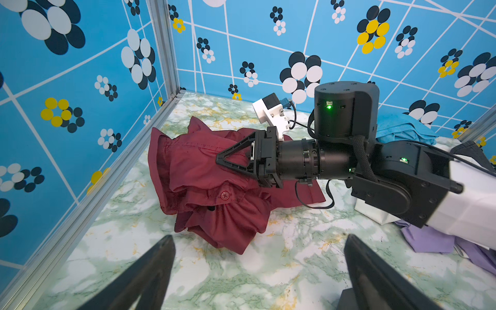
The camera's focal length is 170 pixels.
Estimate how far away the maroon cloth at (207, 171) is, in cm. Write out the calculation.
Actual size ~ 19.2 cm
Edges: (179, 136), (256, 232)
Size in pixels = sqrt((256 - 179)**2 + (232 - 136)**2) = 123 px
Depth = focal length * actual size / size in pixels = 170 * 19.2 / 123 = 26.5 cm
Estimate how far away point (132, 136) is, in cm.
49.1
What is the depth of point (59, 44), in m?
0.282
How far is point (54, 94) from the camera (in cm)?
28.7
